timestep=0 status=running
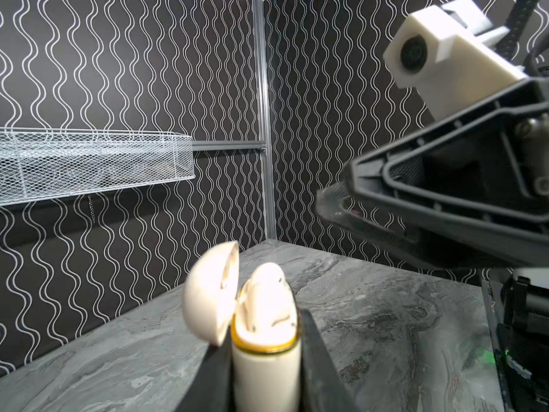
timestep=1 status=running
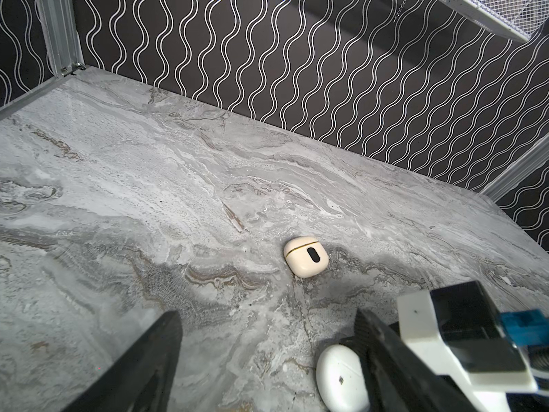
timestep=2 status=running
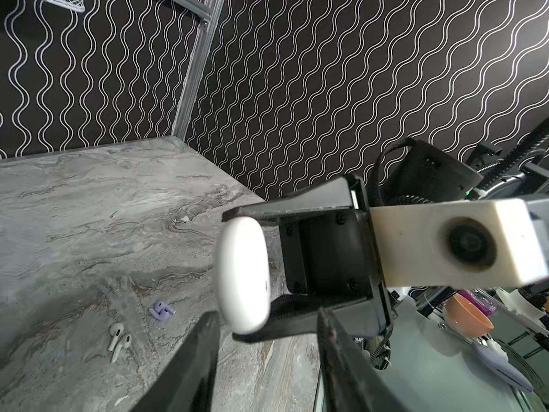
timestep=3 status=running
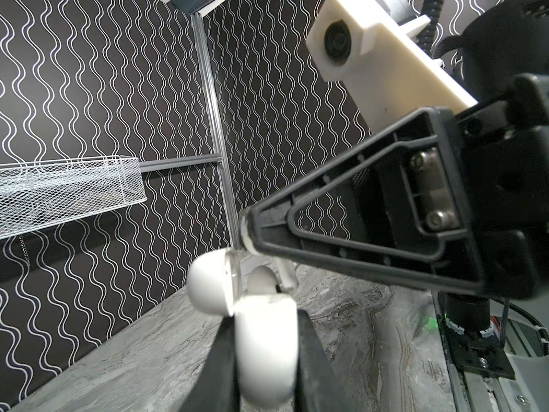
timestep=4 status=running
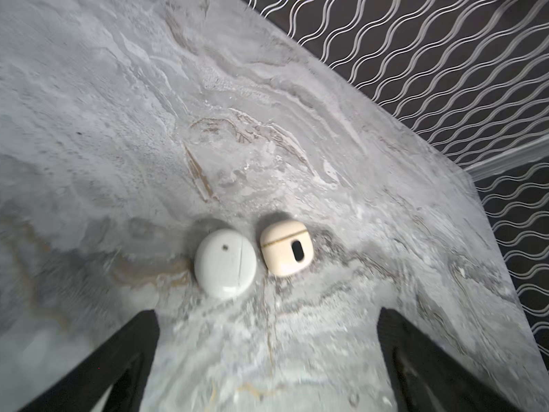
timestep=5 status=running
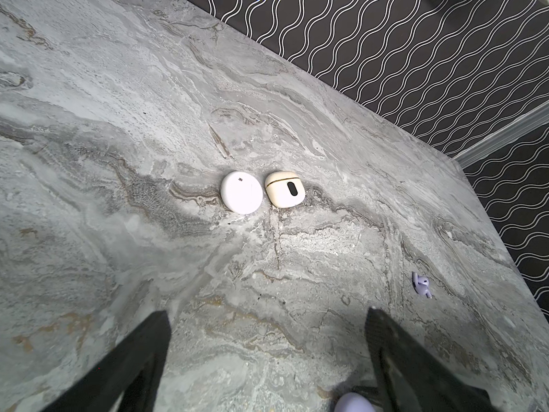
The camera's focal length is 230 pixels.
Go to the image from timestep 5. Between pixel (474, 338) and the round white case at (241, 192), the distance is 439mm.
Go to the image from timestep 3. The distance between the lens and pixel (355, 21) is 105mm.
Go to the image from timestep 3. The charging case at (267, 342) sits 66mm from the camera.
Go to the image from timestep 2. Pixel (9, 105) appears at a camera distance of 430mm.
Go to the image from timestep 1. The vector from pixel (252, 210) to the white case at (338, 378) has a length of 196mm.
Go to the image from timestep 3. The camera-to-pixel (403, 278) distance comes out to 83mm.
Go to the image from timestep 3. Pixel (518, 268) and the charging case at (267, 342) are 82mm apart.
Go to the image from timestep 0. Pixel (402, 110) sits 671mm from the camera.
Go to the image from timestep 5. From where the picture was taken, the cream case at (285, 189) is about 285mm away.
